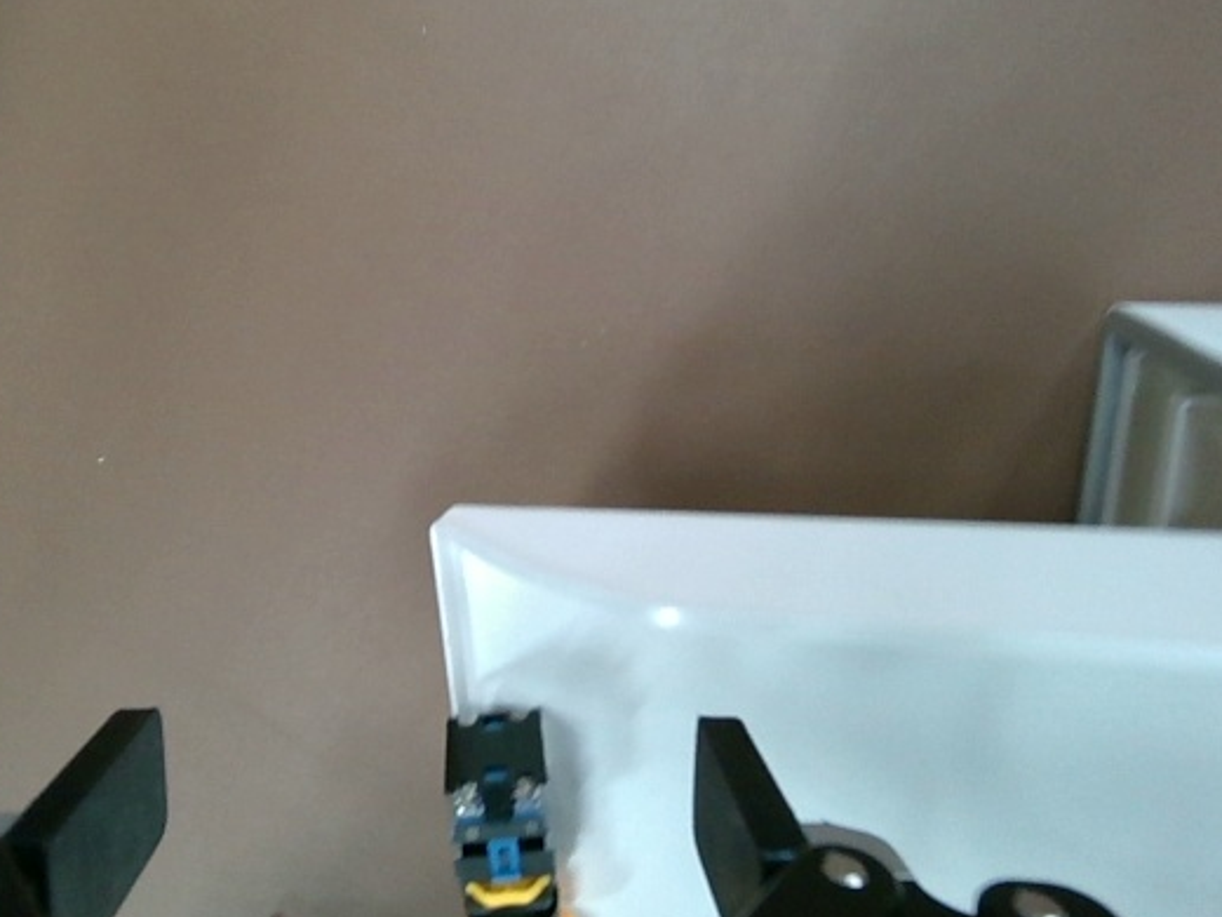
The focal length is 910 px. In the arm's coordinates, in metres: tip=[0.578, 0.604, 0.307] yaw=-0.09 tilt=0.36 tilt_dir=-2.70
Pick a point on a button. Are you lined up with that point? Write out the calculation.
Button: at (506, 852)
Spot straight below the gripper: (562, 525)
Gap right in the image ≈ -0.010 m
Gap up in the image ≈ -0.096 m
Image right, in the arm's axes = (cos(yaw), sin(yaw)) = (cos(-0.09), sin(-0.09)) = (0.996, -0.090)
Image up, in the arm's axes = (-sin(yaw), cos(yaw)) = (0.090, 0.996)
Move = gap right × image right + gap up × image up = -0.010 × (0.996, -0.090) + (-0.096) × (0.090, 0.996) = (-0.019, -0.095) m
Target = tip + move = (0.578, 0.604) + (-0.019, -0.095) = (0.559, 0.509) m
Length of the move = √((-0.019)² + (-0.095)²) = 0.097 m
Lined up (within 0.02 m)? 0.097 ≥ 0.02, so no
